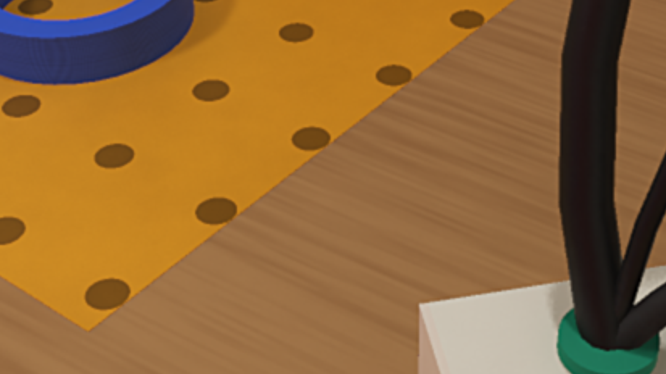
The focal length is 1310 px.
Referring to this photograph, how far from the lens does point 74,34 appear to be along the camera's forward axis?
1.812 feet

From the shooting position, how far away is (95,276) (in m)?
0.476

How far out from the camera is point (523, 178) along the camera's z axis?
20.02 inches

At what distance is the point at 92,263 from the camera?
1.578ft
